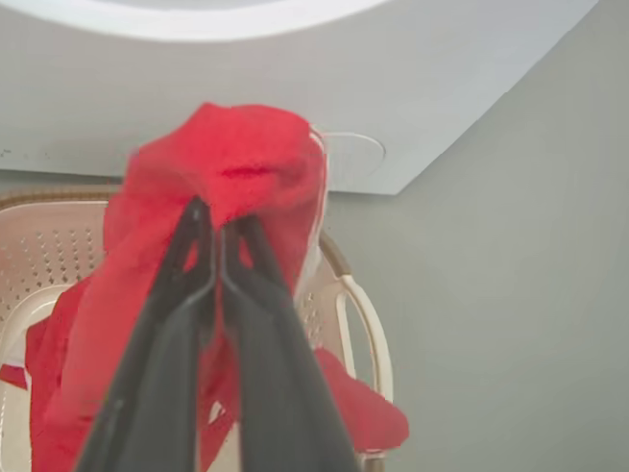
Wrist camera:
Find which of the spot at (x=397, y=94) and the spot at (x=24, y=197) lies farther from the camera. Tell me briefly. That's the spot at (x=397, y=94).
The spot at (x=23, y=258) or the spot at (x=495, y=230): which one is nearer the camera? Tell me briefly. the spot at (x=23, y=258)
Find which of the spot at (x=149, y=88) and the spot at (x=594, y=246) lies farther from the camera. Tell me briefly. Looks like the spot at (x=594, y=246).
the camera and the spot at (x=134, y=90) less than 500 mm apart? Yep.
